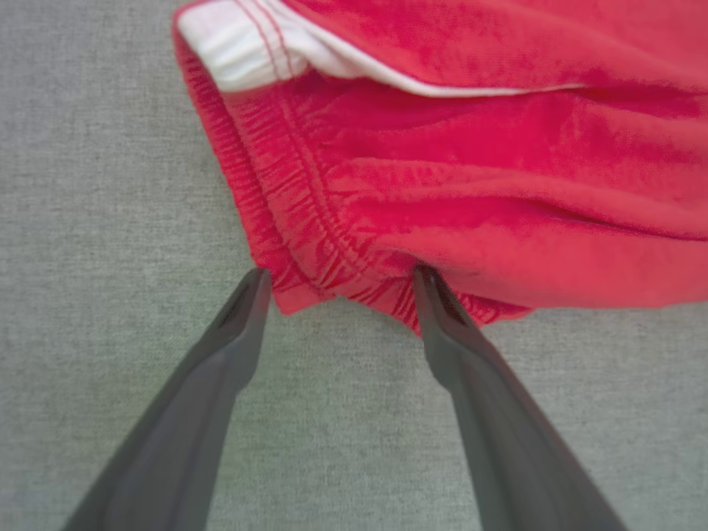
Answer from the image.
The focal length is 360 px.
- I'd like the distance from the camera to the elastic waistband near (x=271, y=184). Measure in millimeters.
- 100 millimeters
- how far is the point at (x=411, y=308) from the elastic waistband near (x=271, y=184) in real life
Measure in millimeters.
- 57 millimeters
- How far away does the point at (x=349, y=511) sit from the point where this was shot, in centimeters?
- 12.5 centimeters
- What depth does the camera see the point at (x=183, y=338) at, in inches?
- 4.5 inches
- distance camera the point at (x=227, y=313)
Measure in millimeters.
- 84 millimeters
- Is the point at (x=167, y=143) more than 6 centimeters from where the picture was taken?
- yes
